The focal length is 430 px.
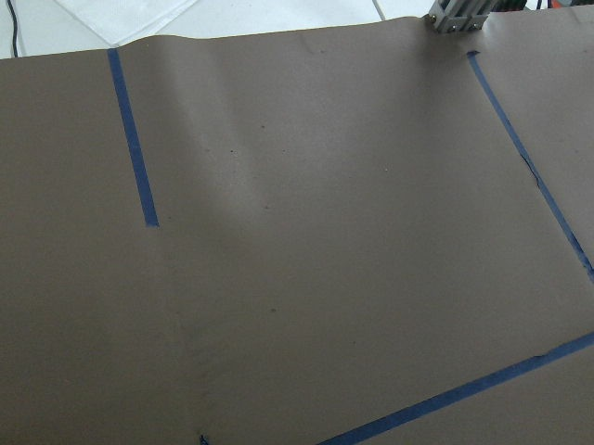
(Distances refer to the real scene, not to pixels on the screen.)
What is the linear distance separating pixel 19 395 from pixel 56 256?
103mm

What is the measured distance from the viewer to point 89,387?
309mm

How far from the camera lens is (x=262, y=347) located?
34.4cm

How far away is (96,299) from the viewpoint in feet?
1.09

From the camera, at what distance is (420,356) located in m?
0.37

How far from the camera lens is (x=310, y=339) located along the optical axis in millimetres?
354

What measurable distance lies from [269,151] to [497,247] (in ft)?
0.80

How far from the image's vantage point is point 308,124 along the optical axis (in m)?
0.44

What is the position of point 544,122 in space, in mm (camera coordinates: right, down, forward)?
(290, -120, 506)

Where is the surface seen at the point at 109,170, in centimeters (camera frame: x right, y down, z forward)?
(-16.3, -4.8, 37.5)

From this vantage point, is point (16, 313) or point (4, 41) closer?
point (16, 313)

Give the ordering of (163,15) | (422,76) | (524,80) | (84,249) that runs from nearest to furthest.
1. (84,249)
2. (422,76)
3. (524,80)
4. (163,15)

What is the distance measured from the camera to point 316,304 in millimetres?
367

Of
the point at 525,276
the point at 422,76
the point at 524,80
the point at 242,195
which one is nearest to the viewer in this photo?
the point at 242,195

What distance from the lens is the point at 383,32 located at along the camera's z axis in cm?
50.6

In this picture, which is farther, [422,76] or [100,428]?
[422,76]

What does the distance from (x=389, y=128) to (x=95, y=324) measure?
0.33 m

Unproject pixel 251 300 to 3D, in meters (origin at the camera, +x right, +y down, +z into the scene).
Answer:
(-0.038, 0.063, 0.357)

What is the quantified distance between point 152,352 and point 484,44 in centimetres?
51.3

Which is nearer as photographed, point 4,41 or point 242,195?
point 242,195

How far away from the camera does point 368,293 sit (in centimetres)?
38.0

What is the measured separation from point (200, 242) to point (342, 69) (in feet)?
0.82

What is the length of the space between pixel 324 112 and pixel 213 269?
0.658 feet
